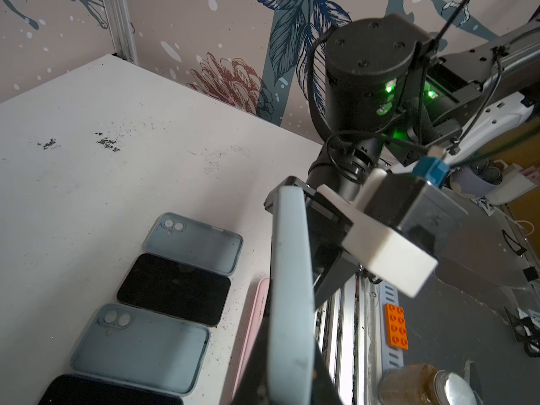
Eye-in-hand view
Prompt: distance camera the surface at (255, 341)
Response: Along the camera's viewing axis, the surface at (255, 341) is 7.9 cm out.

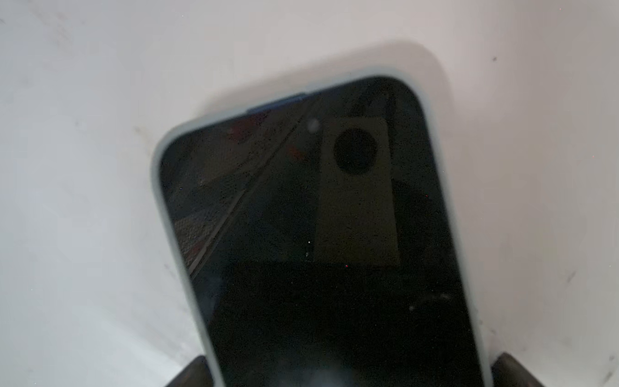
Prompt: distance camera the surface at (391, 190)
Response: Along the camera's viewing axis, the surface at (391, 190) is 8.3 cm out.

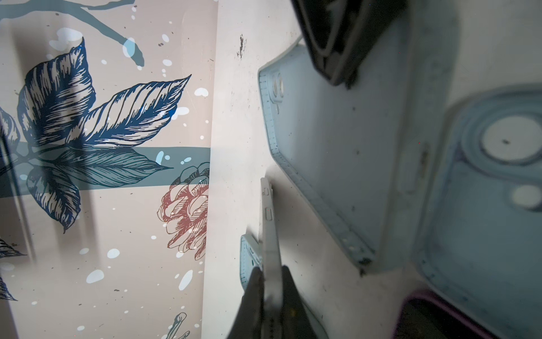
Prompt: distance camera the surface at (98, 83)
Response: Along the camera's viewing axis, the surface at (98, 83) is 33.3 cm out.

